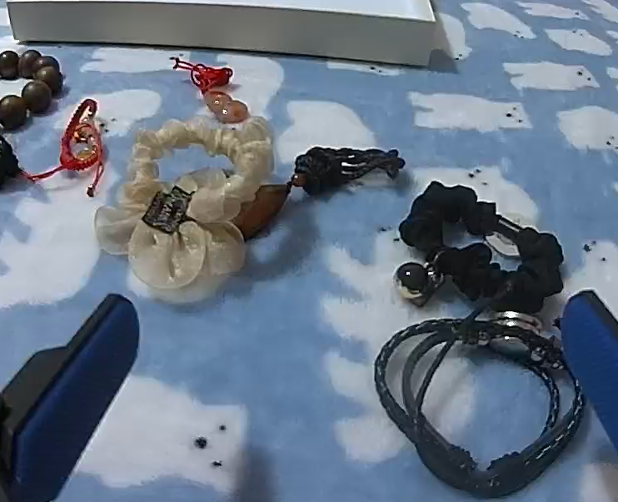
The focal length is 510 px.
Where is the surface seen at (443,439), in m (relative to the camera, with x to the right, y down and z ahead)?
(0.040, 0.060, 0.149)

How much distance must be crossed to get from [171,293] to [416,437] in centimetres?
10.2

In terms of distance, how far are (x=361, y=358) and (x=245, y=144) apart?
0.089 meters

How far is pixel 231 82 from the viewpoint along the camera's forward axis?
0.303 meters

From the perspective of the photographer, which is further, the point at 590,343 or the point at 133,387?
the point at 133,387

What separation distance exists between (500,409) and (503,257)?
0.239 feet

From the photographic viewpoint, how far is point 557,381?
16.4 centimetres

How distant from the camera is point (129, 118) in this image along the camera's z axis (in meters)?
0.271

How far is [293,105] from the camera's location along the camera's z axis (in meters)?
0.287

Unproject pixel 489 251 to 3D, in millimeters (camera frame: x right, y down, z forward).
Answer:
(67, 2, 183)

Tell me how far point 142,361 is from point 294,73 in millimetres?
217

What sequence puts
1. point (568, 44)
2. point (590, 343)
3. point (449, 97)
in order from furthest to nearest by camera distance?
point (568, 44) > point (449, 97) > point (590, 343)

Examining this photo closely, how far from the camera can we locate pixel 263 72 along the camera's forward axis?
316 mm

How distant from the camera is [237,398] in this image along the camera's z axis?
0.162 metres

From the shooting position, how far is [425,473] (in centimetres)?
14.5

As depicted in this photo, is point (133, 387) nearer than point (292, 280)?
Yes

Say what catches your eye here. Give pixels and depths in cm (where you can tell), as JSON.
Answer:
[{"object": "dark blue braided cord bracelet", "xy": [480, 390]}, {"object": "tray", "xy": [230, 36], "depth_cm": 32.6}, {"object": "cream fabric flower scrunchie", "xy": [188, 206], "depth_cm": 19.6}, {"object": "small bell", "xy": [412, 278], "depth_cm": 18.6}]

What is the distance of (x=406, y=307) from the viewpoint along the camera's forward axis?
0.190 metres
